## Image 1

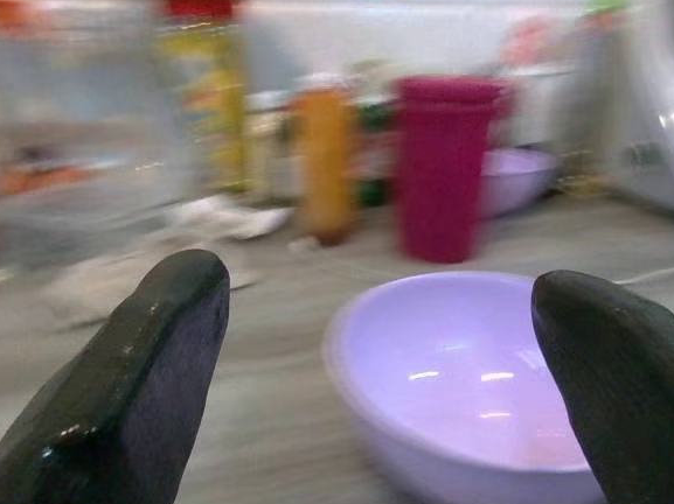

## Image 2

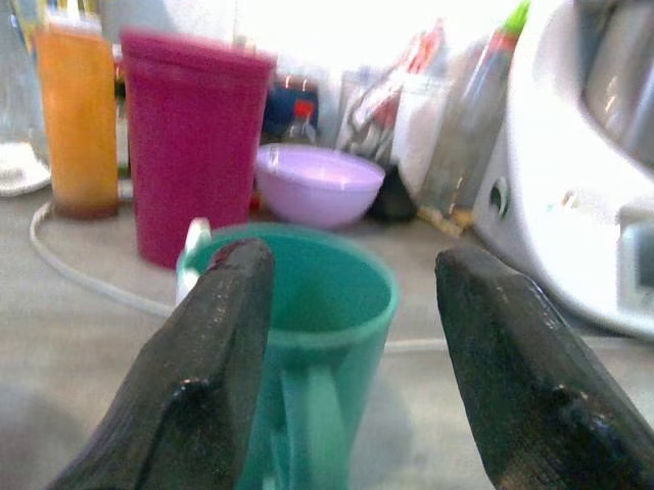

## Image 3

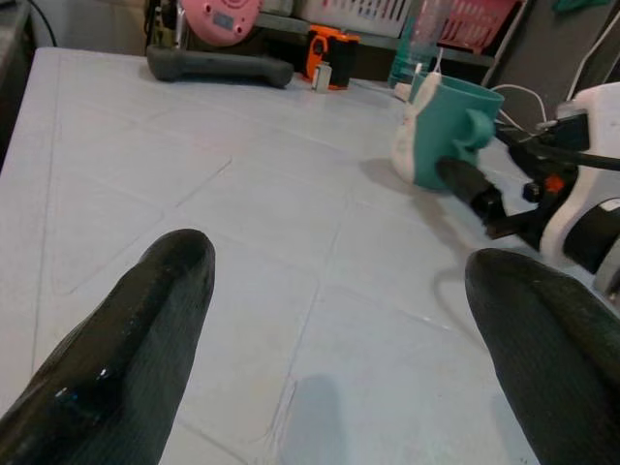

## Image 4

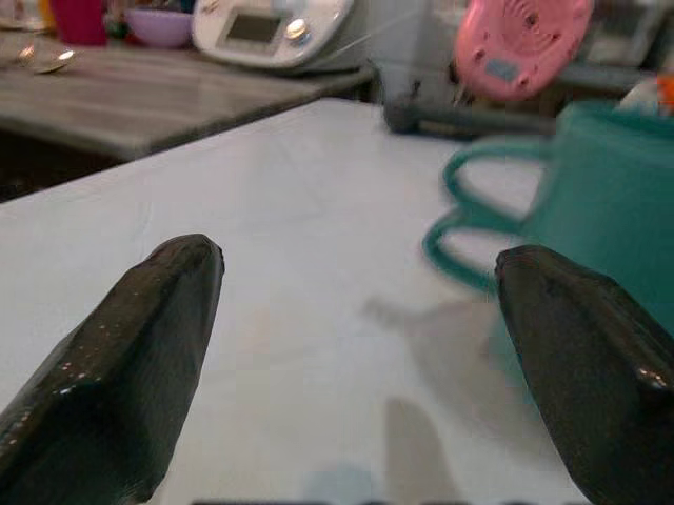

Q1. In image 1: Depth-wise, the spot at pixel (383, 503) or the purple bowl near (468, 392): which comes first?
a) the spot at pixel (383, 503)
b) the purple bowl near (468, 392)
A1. a

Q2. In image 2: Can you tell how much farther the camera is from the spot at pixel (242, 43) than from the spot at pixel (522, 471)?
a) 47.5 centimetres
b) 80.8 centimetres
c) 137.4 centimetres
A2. a

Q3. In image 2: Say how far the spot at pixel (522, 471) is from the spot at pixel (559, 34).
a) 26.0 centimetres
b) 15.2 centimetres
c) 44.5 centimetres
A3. c

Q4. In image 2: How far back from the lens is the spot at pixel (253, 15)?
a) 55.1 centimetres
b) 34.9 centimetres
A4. a

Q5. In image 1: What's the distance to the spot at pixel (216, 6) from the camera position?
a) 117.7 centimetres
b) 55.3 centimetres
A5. b

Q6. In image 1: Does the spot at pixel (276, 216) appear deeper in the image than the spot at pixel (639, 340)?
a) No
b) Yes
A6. b

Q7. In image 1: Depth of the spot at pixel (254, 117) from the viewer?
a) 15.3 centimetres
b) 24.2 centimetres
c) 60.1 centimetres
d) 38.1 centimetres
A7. c

